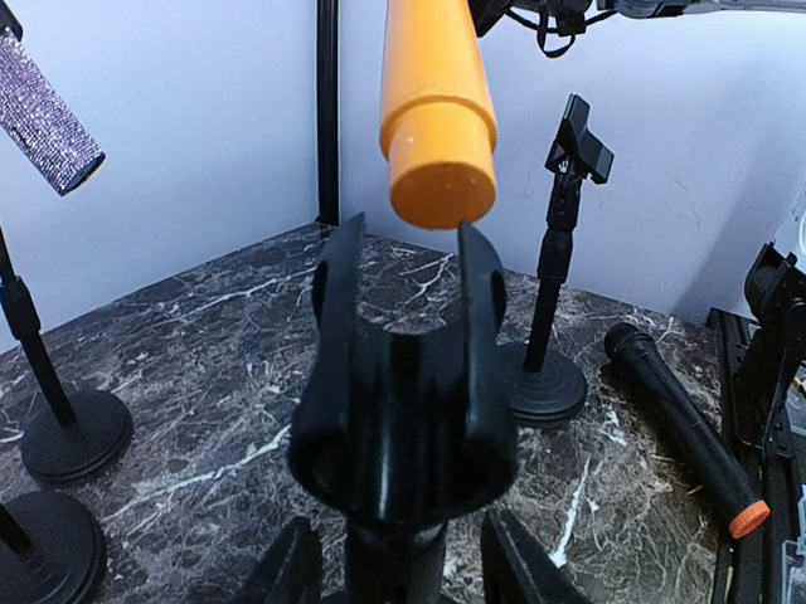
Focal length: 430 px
### As the camera sees it, are both 'the gripper isn't right of the black microphone at (631, 349)' and 'the black microphone at (631, 349) isn't left of the gripper' true?
[A] no
[B] yes
B

### If this image were rotated 180 degrees, which side of the gripper would the black microphone at (631, 349) be on, right or left?
[A] right
[B] left
B

### If an ultrasonic sensor beside the lens pinged both, which echo would return first: the orange microphone at (437, 118) or the black microphone at (631, 349)?
[A] the black microphone
[B] the orange microphone
B

### Would the black microphone at (631, 349) need a longer hook than the orange microphone at (437, 118) to pull it in to the camera?
[A] yes
[B] no
A

